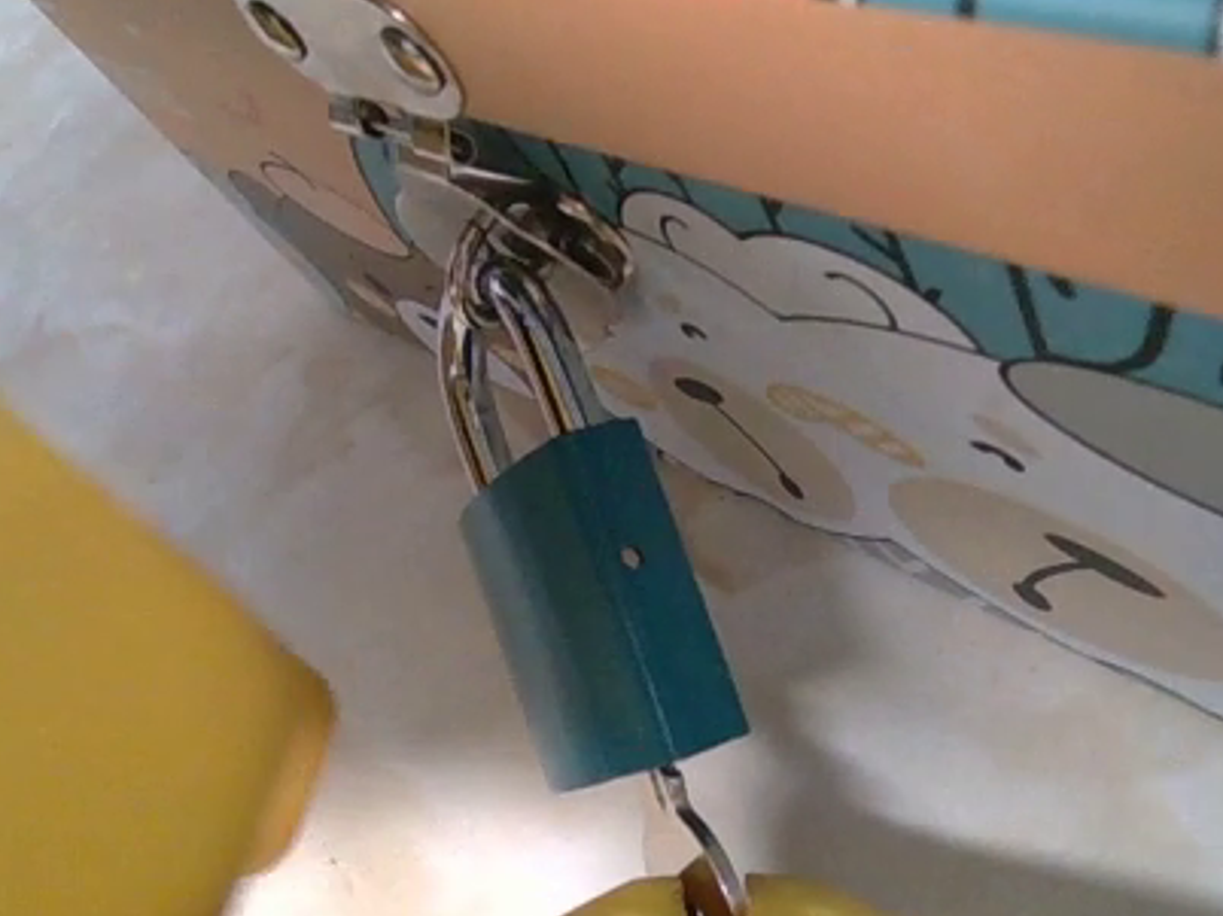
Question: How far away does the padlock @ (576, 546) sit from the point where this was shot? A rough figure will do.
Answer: 9 cm.

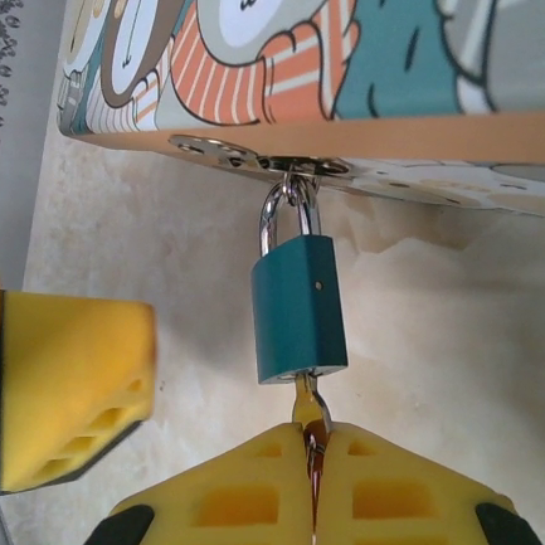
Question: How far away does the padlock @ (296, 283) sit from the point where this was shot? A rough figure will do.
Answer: 9 cm.

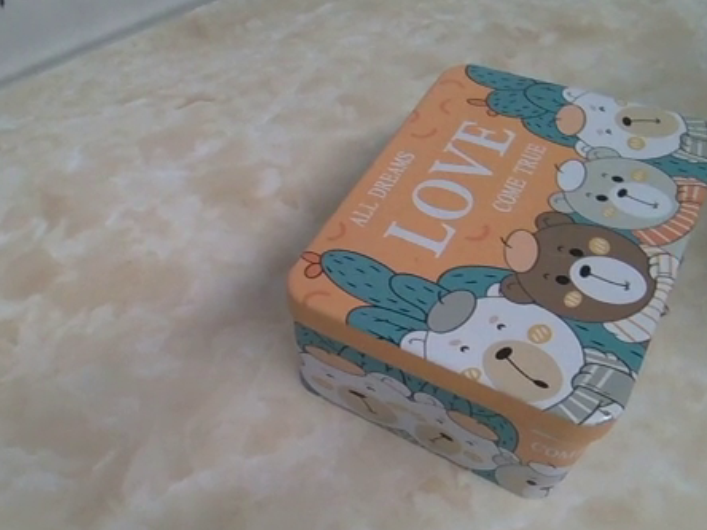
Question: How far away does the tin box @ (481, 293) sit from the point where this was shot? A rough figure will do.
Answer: 24 cm.

